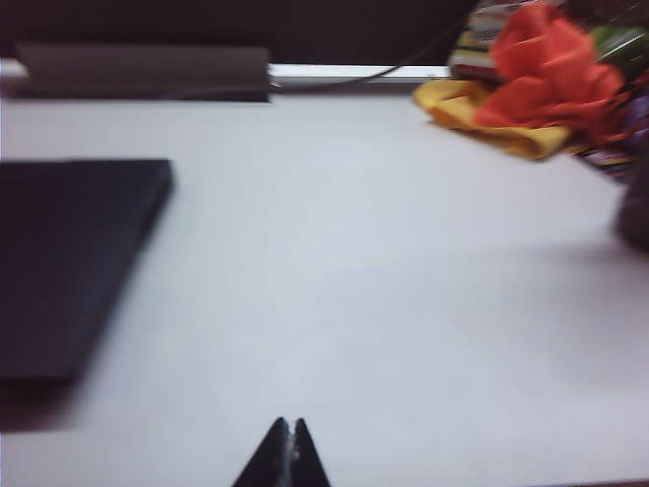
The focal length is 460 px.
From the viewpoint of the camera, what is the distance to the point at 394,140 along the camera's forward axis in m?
0.568

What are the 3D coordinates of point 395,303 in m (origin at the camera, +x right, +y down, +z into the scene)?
(0.045, 0.043, 0.319)

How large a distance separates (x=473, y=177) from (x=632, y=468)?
32.1 centimetres

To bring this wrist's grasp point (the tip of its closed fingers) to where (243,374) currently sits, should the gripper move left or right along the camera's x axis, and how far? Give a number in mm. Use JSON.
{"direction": "left", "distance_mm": 41}

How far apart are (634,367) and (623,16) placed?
0.584 m

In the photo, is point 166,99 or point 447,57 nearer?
point 166,99

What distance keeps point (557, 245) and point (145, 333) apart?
0.323 metres

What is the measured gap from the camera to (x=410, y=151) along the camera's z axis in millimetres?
539

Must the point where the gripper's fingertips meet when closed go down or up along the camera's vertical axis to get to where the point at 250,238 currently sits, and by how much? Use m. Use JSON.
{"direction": "up", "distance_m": 0.040}

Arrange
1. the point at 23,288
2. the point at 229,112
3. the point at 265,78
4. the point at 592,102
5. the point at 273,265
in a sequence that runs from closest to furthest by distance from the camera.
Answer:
the point at 23,288
the point at 273,265
the point at 592,102
the point at 229,112
the point at 265,78

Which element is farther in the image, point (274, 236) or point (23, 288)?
point (274, 236)

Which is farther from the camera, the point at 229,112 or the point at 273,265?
the point at 229,112

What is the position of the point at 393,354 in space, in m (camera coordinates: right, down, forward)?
(0.039, 0.069, 0.281)

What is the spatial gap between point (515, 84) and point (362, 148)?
0.216 metres

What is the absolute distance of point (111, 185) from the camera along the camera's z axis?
0.403m

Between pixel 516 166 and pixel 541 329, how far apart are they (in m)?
0.262

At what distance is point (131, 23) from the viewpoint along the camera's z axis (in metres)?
0.700

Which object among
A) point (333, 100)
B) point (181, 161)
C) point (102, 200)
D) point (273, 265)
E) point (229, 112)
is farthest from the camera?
point (333, 100)

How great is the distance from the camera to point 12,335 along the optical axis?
256 millimetres

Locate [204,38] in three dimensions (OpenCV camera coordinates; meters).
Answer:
(-0.197, -0.319, 0.724)

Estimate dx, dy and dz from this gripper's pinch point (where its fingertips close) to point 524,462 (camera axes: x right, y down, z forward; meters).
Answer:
(0.104, 0.070, 0.130)

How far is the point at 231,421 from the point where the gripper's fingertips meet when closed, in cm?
16.1

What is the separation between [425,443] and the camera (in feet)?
0.766

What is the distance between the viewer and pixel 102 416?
9.53 inches

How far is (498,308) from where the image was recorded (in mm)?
318

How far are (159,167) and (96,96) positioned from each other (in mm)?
329

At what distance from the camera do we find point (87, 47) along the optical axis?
69.1 cm
